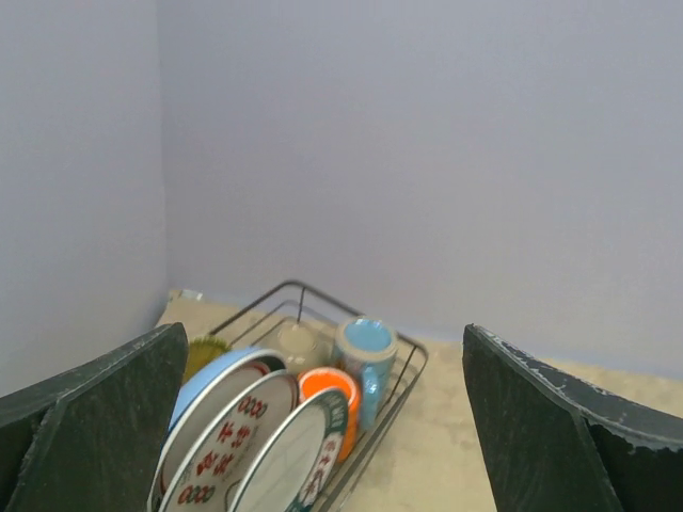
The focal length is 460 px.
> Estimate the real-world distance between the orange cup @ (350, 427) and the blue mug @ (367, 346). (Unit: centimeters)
~10.0 cm.
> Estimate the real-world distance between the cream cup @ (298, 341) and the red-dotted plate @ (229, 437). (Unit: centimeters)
~21.8 cm.
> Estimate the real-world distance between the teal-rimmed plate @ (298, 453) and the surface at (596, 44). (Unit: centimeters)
~61.1 cm.
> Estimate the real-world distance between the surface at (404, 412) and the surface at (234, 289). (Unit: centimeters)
~36.6 cm.
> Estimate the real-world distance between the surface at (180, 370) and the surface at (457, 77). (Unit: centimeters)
~58.2 cm.
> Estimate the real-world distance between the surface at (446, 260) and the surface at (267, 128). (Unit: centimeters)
~35.2 cm.
